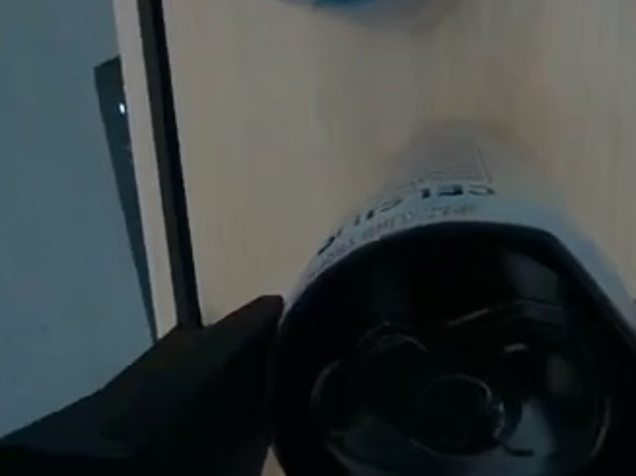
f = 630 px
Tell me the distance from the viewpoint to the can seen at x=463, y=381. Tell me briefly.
About 8.6 cm.
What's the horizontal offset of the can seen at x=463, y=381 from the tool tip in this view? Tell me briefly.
Roughly 0.3 cm left for the can seen at x=463, y=381.
